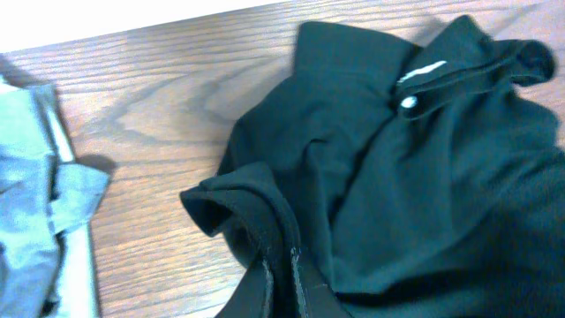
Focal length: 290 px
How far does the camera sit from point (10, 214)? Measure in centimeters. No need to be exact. Close to 21 centimeters.
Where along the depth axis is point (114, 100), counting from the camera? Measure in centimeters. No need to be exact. Close to 28 centimeters.
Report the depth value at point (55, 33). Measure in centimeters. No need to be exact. 28 centimeters.
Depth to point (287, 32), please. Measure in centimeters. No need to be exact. About 31 centimeters.
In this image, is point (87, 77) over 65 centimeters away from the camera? no
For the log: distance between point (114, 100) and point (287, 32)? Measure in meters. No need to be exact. Roughly 0.19 meters.
